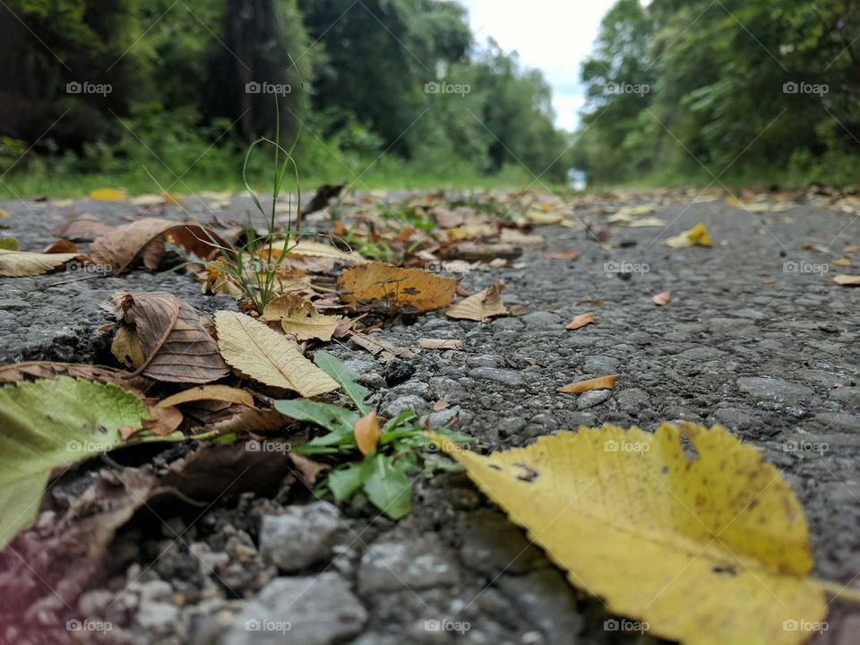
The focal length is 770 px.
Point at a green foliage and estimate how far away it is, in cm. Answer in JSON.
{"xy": [375, 466], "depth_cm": 15.1}
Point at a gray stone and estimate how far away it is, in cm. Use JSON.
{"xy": [407, 564], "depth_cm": 13.3}
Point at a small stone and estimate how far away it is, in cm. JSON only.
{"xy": [300, 535], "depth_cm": 13.7}
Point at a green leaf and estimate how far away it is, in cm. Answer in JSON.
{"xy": [319, 414], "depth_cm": 16.5}
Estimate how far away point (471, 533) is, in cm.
13.9
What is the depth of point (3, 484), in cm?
13.7
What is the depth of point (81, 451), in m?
0.149
